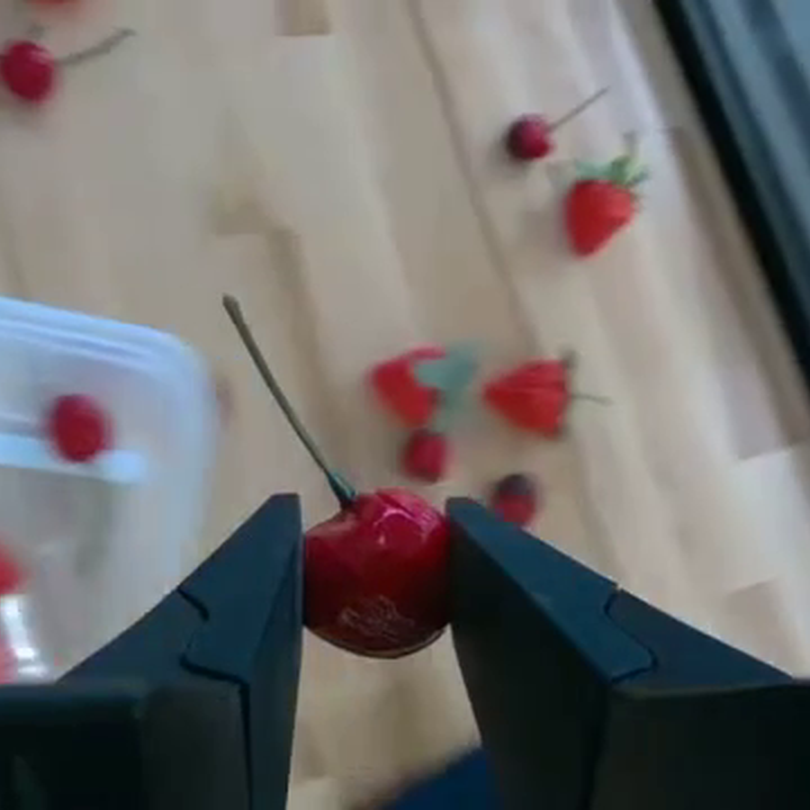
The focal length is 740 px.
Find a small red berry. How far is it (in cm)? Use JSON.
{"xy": [82, 428], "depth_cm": 27.6}
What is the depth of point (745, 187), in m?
0.374
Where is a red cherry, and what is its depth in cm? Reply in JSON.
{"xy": [25, 64], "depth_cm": 30.8}
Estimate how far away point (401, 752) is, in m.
0.285
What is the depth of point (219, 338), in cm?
31.2
